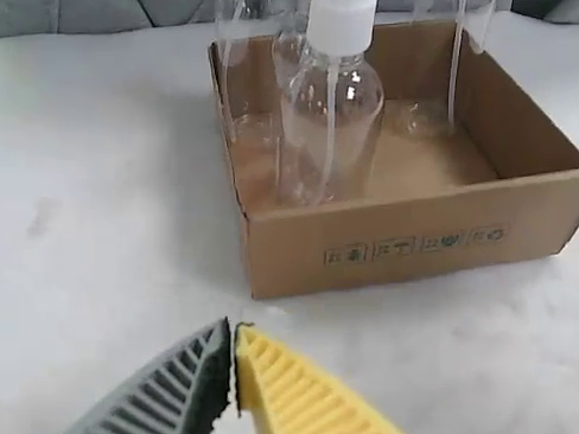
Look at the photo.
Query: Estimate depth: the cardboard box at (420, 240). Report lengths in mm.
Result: 253 mm.
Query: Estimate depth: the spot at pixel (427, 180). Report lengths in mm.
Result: 339 mm.
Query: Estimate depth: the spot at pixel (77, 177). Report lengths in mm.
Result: 343 mm.
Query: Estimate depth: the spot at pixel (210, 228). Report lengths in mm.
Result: 304 mm.
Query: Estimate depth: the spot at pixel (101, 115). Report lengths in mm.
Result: 393 mm.
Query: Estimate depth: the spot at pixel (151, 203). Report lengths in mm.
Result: 321 mm.
